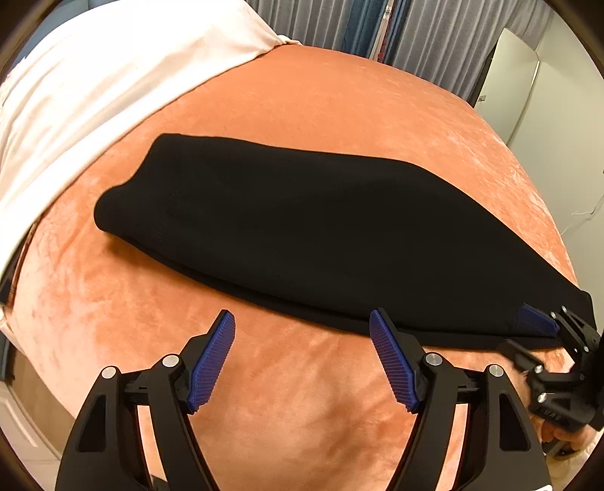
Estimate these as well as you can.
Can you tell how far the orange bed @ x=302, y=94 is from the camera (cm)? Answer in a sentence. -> The camera depth at the orange bed @ x=302, y=94 is 45 cm.
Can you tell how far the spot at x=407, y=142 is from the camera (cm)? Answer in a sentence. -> The camera depth at the spot at x=407, y=142 is 38 cm.
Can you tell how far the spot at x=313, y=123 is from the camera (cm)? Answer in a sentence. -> The camera depth at the spot at x=313, y=123 is 36 cm.
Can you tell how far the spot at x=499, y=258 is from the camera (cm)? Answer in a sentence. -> The camera depth at the spot at x=499, y=258 is 24 cm.
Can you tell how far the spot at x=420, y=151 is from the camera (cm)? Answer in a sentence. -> The camera depth at the spot at x=420, y=151 is 37 cm.
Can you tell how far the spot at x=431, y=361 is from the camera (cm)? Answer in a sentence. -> The camera depth at the spot at x=431, y=361 is 7 cm.
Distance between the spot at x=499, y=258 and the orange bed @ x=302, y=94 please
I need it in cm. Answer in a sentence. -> The straight-line distance between the spot at x=499, y=258 and the orange bed @ x=302, y=94 is 50 cm.
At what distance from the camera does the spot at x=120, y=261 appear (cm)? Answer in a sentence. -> Measured from the camera, the spot at x=120, y=261 is 18 cm away.
